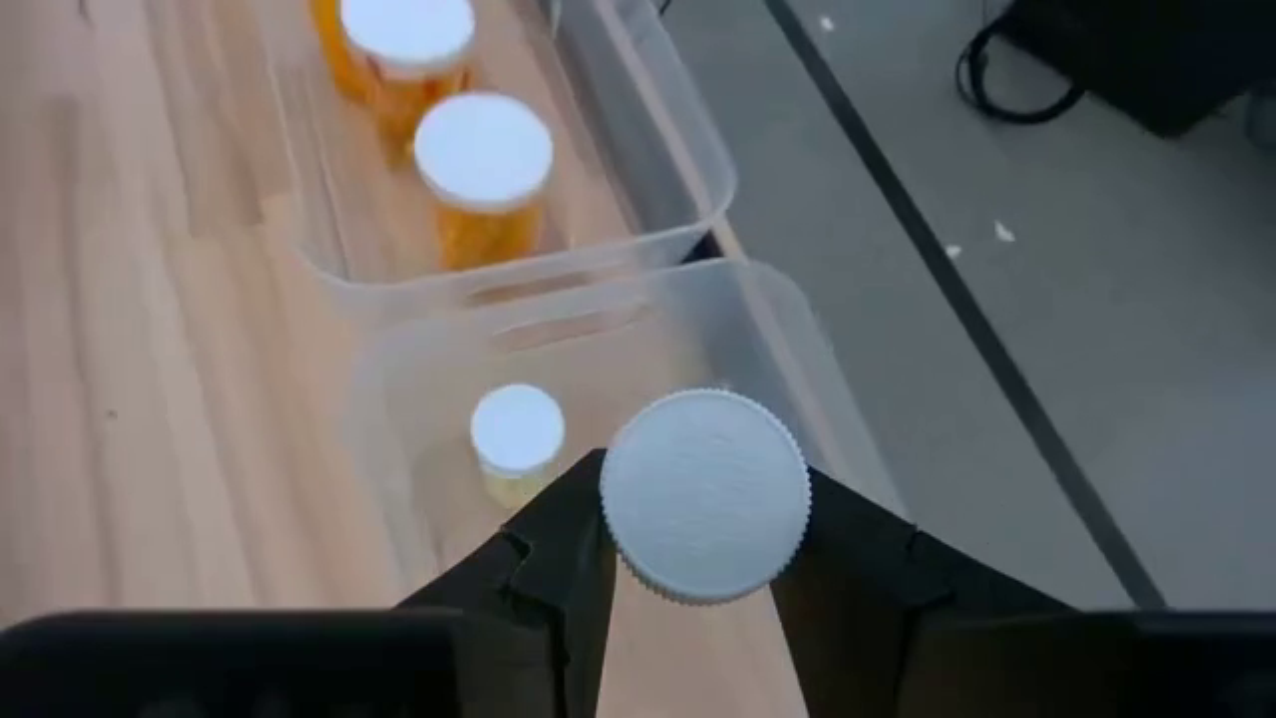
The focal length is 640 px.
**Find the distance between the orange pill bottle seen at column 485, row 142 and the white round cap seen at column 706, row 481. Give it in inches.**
7.4 inches

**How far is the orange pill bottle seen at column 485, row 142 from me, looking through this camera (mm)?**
231 millimetres

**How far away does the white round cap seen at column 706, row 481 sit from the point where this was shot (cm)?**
8.1 centimetres

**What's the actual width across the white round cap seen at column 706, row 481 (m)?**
0.026 metres

